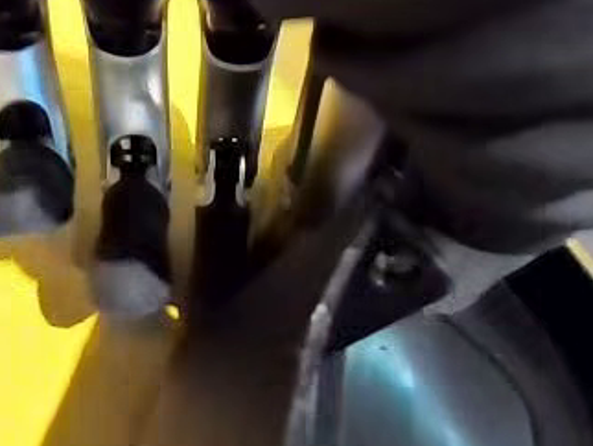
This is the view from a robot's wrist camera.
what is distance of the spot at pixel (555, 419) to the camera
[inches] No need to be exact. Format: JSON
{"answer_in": 9}
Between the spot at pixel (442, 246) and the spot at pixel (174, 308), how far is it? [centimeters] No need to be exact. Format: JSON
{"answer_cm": 5}
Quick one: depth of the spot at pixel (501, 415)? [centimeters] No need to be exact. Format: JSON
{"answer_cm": 22}
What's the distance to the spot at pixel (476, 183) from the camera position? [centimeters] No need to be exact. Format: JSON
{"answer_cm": 8}
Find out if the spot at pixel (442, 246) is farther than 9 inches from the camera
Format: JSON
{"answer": false}
